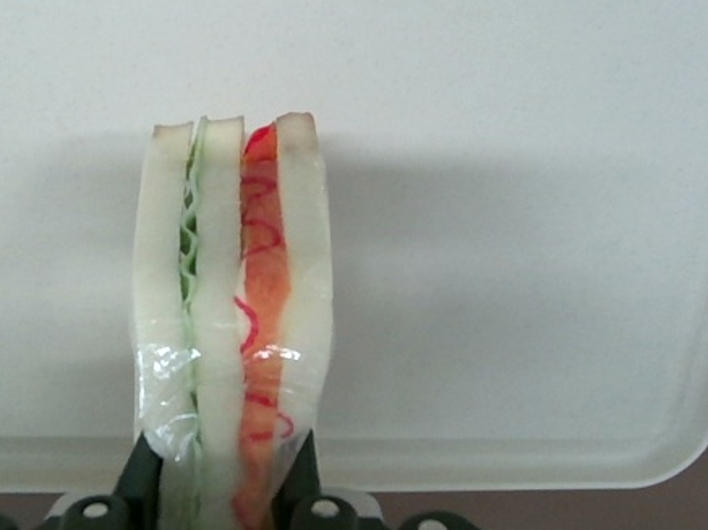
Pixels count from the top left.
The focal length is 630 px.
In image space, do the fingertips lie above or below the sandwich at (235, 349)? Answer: The fingertips appear below the sandwich at (235, 349) in the shot.
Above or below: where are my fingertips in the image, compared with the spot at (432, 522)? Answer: The fingertips appear above the spot at (432, 522) in the image.
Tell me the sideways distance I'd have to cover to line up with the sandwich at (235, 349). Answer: The arm's lateral step to align the jaws with the sandwich at (235, 349) is 3 millimetres right.
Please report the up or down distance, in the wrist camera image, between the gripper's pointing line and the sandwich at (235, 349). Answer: Seen from the wrist camera, the sandwich at (235, 349) sits off the gripper axis vertically, at 38 millimetres up.
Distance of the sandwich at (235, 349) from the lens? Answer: The sandwich at (235, 349) is at a depth of 133 millimetres.
